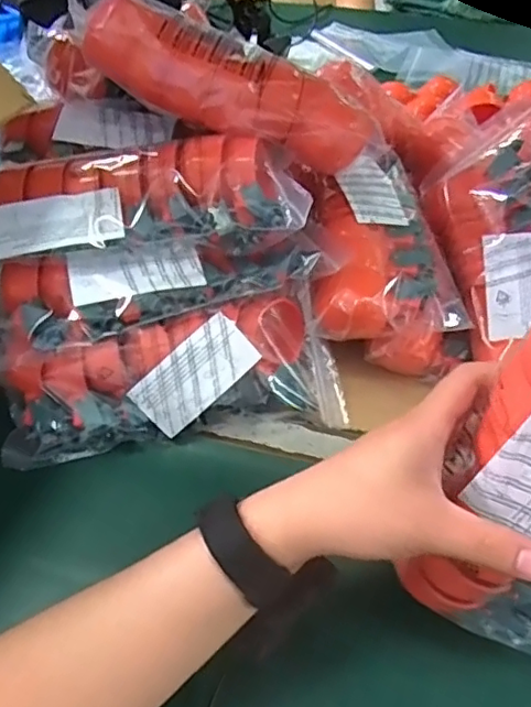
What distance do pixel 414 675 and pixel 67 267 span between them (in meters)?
0.372

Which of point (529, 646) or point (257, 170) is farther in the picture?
point (257, 170)

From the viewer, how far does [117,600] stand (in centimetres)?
31.8

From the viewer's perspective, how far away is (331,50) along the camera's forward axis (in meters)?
1.013

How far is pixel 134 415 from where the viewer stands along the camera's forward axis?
50.0 cm

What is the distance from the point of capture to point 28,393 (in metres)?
0.505

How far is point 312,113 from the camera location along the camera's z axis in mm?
499

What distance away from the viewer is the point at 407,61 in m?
1.005

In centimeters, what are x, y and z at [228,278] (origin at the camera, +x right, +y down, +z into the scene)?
(-2.9, -6.0, 50.4)

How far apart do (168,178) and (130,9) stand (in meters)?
0.130

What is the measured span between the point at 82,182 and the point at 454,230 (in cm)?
32.4

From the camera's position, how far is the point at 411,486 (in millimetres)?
318

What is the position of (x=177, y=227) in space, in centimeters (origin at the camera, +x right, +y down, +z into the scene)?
(-6.7, -9.6, 48.7)

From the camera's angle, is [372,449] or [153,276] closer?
[372,449]

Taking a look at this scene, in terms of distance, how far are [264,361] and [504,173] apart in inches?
11.13

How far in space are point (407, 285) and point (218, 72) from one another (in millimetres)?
222

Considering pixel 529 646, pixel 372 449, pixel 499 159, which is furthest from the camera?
pixel 499 159

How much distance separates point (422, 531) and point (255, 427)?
0.761 feet

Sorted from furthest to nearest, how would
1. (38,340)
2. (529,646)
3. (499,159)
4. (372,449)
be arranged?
1. (499,159)
2. (38,340)
3. (529,646)
4. (372,449)

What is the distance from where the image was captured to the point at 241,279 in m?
0.498

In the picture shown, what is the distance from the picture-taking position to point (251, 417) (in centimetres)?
53.1

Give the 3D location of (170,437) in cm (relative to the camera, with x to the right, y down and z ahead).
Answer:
(-7.5, 6.7, 50.3)

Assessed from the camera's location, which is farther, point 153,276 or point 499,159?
point 499,159
